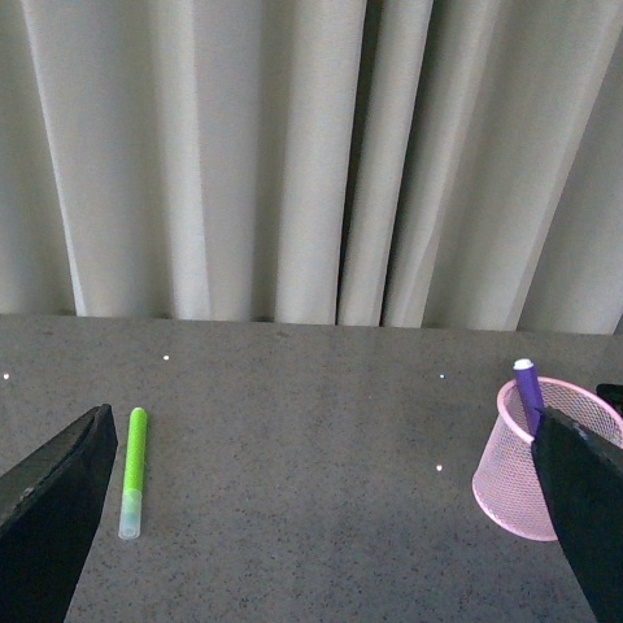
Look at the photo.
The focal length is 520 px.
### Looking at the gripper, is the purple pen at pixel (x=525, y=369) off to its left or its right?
right

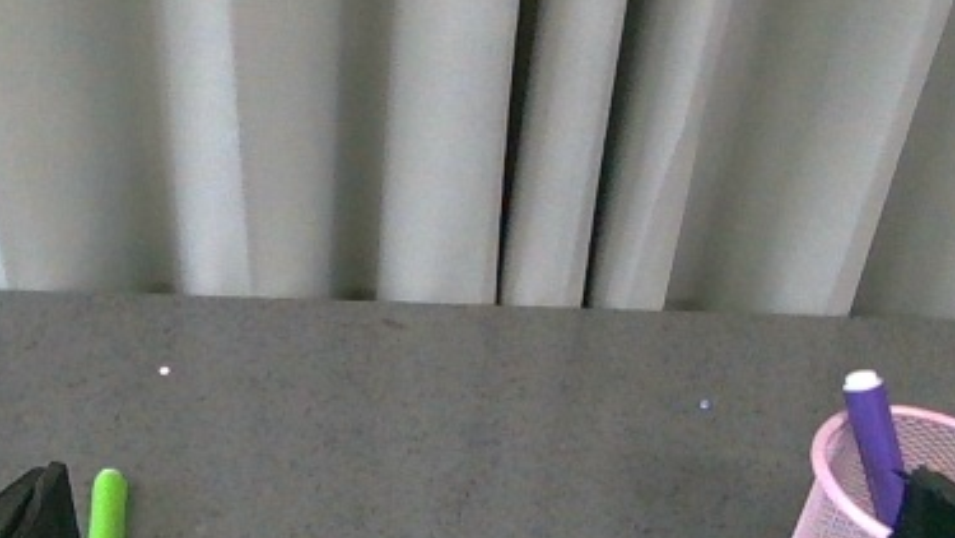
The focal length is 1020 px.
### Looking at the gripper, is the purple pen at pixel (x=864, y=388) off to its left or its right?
right

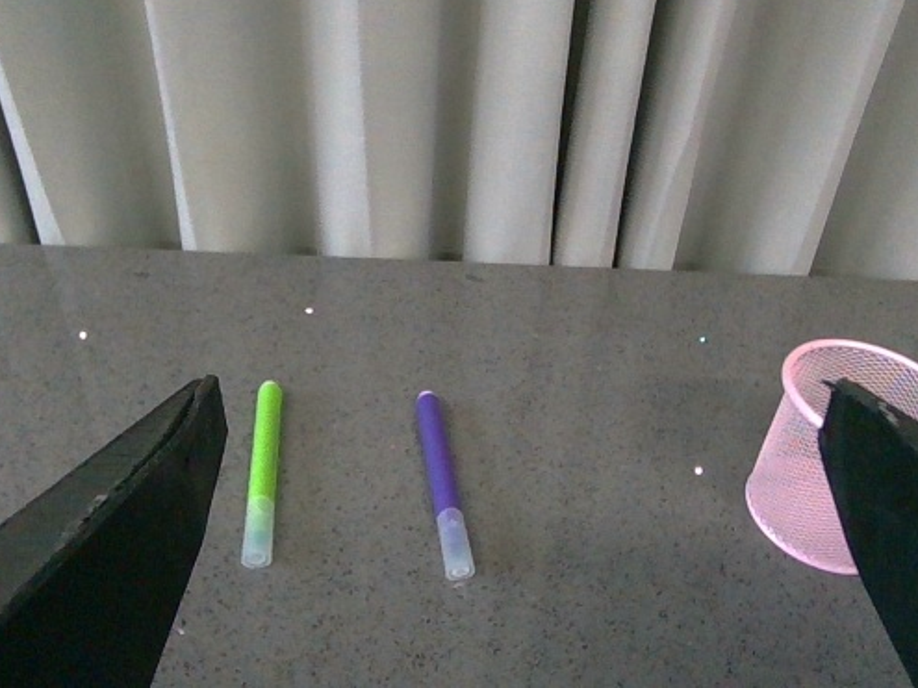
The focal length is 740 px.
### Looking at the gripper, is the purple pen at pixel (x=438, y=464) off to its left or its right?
left

